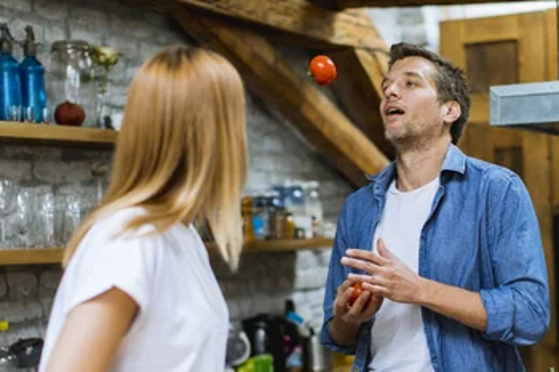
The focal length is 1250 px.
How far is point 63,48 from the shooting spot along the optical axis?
507 cm

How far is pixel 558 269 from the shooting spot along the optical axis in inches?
281

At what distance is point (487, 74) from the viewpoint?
296 inches

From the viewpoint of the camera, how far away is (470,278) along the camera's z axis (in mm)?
3420

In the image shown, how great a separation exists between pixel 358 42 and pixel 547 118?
3.22 m

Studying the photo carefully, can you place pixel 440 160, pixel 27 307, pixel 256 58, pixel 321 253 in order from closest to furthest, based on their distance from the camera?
1. pixel 440 160
2. pixel 27 307
3. pixel 256 58
4. pixel 321 253

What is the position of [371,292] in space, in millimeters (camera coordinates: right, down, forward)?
(242, 282, 3276)

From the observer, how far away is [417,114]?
139 inches

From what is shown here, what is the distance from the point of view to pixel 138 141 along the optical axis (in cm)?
208

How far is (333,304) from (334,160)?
3.44 metres

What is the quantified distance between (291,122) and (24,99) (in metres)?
2.25

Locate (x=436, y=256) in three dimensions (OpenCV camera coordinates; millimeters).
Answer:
(436, 195, 3438)

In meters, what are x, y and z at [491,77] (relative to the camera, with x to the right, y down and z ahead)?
(1.28, -0.66, 7.50)

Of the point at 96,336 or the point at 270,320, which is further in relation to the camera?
the point at 270,320

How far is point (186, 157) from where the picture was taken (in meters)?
2.08

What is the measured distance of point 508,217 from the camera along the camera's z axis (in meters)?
3.40

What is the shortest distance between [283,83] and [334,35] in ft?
1.46

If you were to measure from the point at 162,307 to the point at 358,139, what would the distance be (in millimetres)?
4952

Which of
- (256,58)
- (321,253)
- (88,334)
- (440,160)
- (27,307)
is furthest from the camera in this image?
(321,253)

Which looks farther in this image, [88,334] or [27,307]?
[27,307]

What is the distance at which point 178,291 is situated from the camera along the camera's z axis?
2.05m

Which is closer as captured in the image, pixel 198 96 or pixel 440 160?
pixel 198 96

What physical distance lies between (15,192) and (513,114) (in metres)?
2.01
